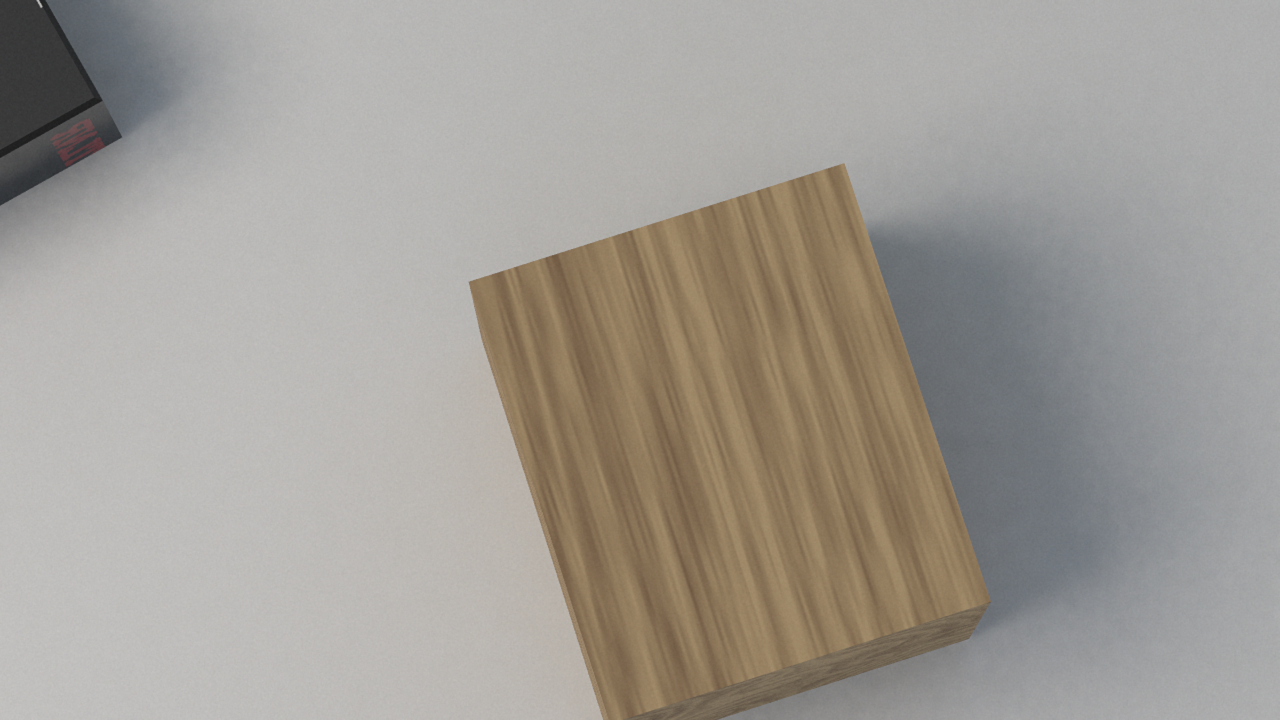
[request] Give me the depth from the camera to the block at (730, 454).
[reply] The depth is 61.7 centimetres.
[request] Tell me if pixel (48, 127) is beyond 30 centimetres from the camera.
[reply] Yes
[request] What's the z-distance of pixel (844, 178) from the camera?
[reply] The depth is 62.3 centimetres.
